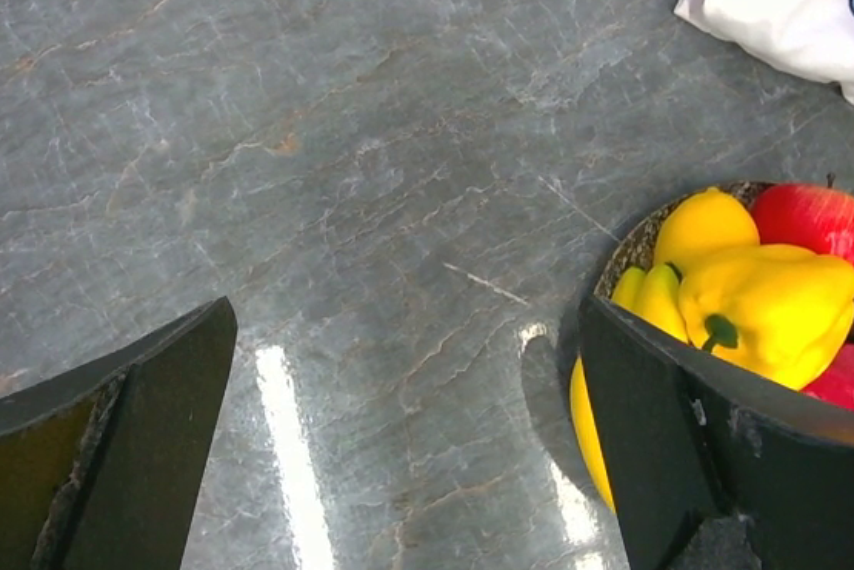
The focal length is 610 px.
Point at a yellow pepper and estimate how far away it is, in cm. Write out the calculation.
Position in the image: (770, 308)
Edge pixels: (686, 271), (846, 335)
Span in pixels = sqrt((846 - 686)**2 + (335 - 271)**2) = 172 px
Actual span ~ 9.0 cm
Distance = focal length * actual span / span in pixels = 610 * 9.0 / 172 = 31.9 cm
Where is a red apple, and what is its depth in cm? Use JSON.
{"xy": [819, 219], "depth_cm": 36.9}
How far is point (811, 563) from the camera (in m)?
0.065
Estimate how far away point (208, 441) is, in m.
0.128
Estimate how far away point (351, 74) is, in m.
0.424
